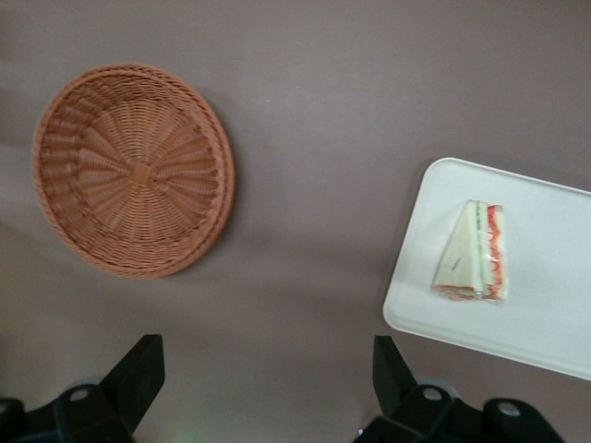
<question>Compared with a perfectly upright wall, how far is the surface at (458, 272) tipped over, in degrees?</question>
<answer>Approx. 5°.</answer>
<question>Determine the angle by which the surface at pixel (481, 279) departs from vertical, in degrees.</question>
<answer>Approx. 48°.</answer>
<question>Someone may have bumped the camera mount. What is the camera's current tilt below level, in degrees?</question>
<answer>Approx. 80°.</answer>
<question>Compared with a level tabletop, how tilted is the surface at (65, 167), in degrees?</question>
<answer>Approx. 55°.</answer>
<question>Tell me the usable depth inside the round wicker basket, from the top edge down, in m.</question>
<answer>Approx. 0.04 m.</answer>
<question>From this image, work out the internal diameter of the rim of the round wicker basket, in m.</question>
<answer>Approx. 0.27 m.</answer>
